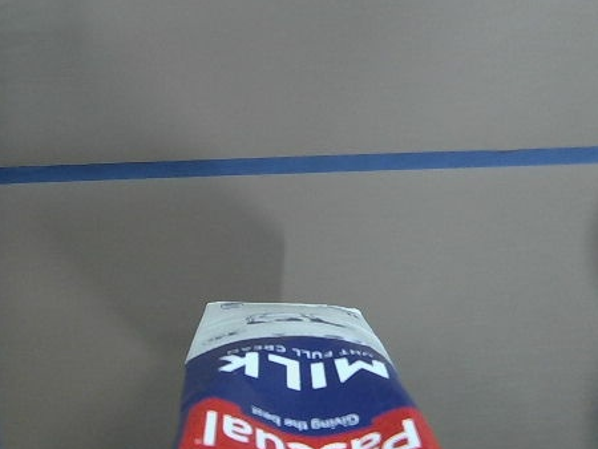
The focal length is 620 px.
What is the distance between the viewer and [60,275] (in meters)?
0.354

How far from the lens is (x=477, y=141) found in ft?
1.190

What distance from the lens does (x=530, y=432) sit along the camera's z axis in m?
0.381

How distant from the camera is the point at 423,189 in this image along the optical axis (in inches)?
14.30

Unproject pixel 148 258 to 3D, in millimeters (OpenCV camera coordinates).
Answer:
(-88, 20, 356)

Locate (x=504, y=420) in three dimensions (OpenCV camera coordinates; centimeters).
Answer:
(12.2, 11.7, 38.0)

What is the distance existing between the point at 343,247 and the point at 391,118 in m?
0.079

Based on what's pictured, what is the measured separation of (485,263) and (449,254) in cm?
2.2

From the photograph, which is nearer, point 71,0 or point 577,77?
point 71,0

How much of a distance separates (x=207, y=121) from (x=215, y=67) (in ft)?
0.102

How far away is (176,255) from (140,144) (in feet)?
0.223

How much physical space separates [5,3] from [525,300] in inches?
13.59

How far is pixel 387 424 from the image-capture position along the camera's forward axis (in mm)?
189

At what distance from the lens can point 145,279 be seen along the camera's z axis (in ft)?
1.172

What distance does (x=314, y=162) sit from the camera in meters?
0.357

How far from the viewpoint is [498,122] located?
0.363 meters

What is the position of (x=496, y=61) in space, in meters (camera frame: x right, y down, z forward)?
(0.112, -0.093, 0.359)

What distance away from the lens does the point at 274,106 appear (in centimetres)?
35.3
